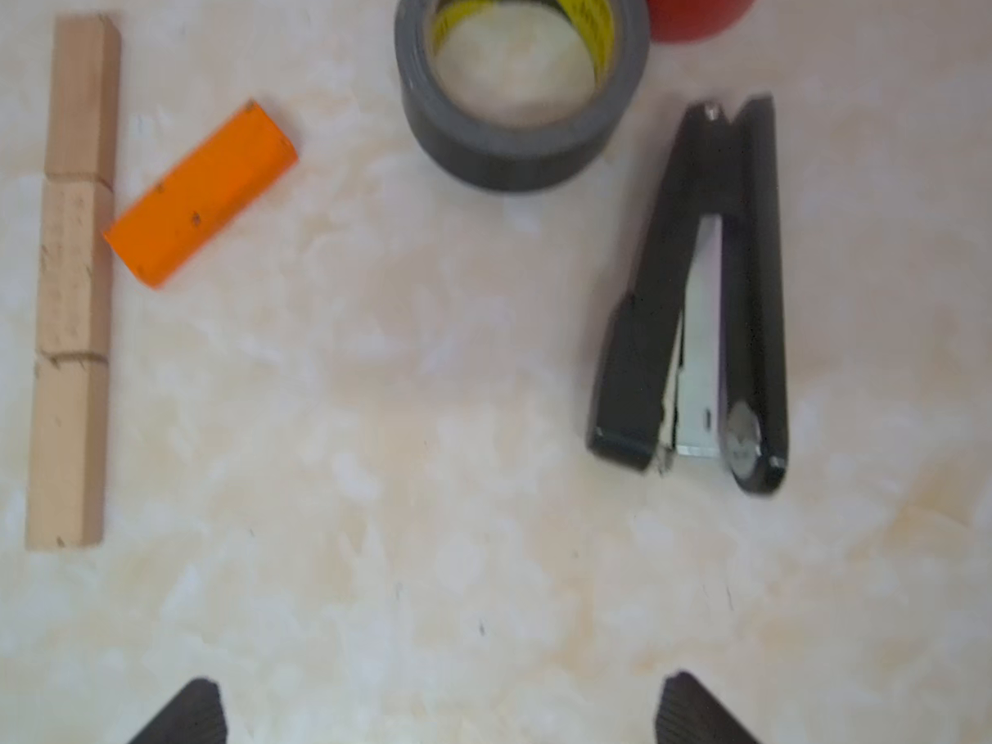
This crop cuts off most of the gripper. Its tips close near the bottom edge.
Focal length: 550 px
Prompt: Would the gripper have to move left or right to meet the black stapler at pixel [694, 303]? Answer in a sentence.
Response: To bring the tool in line with the black stapler at pixel [694, 303], nudge it right.

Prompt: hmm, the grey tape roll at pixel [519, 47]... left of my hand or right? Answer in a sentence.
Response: To reach the grey tape roll at pixel [519, 47], the hand has to go right.

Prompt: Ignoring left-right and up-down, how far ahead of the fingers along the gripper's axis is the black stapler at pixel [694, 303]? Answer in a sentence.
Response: The forward offset of the black stapler at pixel [694, 303] from the gripper's fingertips along the gripper's pointing direction is 15.4 centimetres.

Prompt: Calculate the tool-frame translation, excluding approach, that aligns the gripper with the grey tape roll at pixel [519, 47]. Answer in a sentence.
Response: The in-plane displacement from the gripper axis to the grey tape roll at pixel [519, 47] amounts to 4.0 centimetres to the right and 10.9 centimetres up.

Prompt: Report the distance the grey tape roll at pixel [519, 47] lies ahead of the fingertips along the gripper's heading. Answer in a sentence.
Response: To be level with the grey tape roll at pixel [519, 47], the gripper must still advance 24.4 centimetres.

